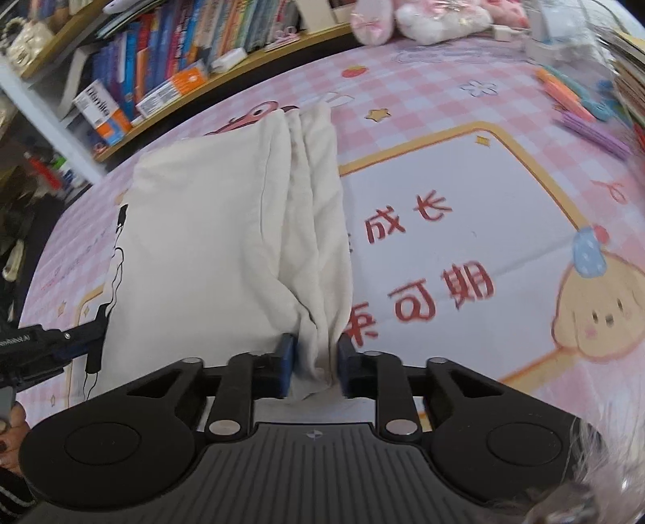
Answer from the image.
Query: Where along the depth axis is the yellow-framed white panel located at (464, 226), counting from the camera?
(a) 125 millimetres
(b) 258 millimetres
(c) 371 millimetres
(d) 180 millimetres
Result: (d) 180 millimetres
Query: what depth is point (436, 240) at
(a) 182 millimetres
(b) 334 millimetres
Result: (a) 182 millimetres
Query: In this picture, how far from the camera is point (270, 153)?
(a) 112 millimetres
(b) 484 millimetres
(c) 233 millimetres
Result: (c) 233 millimetres
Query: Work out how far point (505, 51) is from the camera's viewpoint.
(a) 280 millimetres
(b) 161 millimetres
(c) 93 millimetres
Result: (a) 280 millimetres
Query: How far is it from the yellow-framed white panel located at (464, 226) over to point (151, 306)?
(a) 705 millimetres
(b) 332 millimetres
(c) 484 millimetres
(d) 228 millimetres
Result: (d) 228 millimetres
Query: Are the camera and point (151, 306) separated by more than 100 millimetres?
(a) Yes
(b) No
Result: (a) Yes
